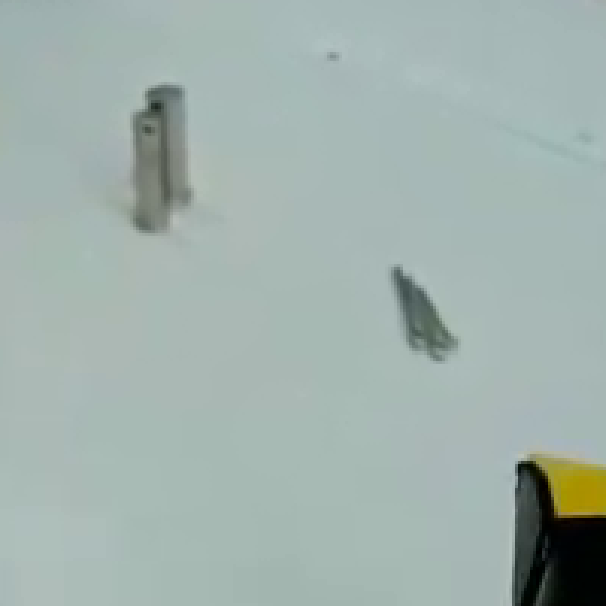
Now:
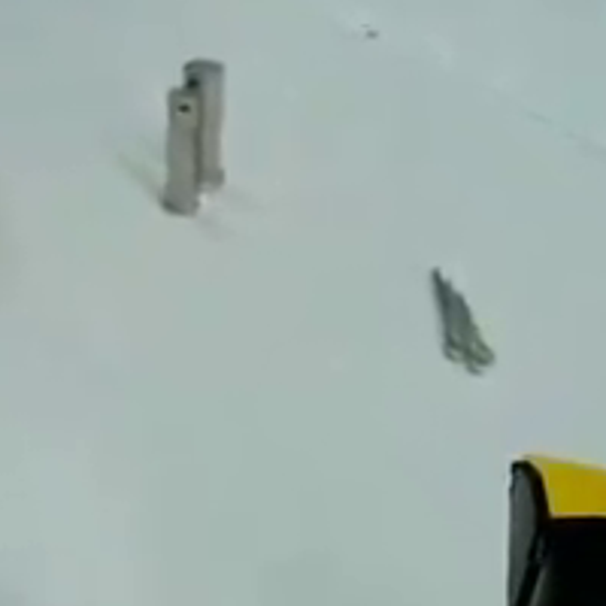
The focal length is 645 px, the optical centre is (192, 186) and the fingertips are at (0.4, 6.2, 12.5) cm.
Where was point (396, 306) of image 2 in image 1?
[362, 308]
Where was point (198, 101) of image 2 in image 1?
[161, 123]
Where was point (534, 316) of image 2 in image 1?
[498, 309]
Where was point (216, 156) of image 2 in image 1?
[183, 175]
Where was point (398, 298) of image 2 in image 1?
[364, 299]
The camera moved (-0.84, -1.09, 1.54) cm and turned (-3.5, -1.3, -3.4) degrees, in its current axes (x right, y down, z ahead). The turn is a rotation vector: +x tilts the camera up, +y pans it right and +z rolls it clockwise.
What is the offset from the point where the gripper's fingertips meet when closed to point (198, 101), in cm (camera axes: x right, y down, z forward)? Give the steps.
Match in image 1: (161, 123)
Lens distortion: small
Corrected for the turn = (161, 123) rotated by (3.5, 1.3, 3.4) degrees = (180, 82)
Shift in y = 82 − 101 = -19 px
Pixels from centre = 82 − 186 = -104 px
Depth = (focal length × move down − pixels from centre × move ahead) ÷ shift = (645 × (-1.09) − (-104) × 1.54) ÷ (-19) = (-703.05 − (-160.16)) ÷ (-19) = -542.89 ÷ (-19) = 28.6 cm
Right of the camera = (x − centre x) × depth ÷ focal length = (198 − 192) × 28.6 ÷ 645 = 0.3 cm
Down from the camera = (y − centre y) × depth ÷ focal length = (101 − 186) × 28.6 ÷ 645 = -3.8 cm
From the fingertips = (right, down, depth) − fingertips = (0.3, -3.8, 28.6) − (0.4, 6.2, 12.5) = (-0.1, -10.0, 16.1) cm
Between the fingers? no
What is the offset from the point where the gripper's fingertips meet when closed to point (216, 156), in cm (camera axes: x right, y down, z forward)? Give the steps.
Match in image 1: (183, 175)
Lens distortion: too large to triangulate
Estimated depth ≈ 32.4 cm
Right of the camera = (x − centre x) × depth ÷ focal length = (216 − 192) × 32.4 ÷ 645 = 1.2 cm
Down from the camera = (y − centre y) × depth ÷ focal length = (156 − 186) × 32.4 ÷ 645 = -1.5 cm
From the fingertips = (right, down, depth) − fingertips = (1.2, -1.5, 32.4) − (0.4, 6.2, 12.5) = (0.8, -7.7, 19.9) cm
Between the fingers? no
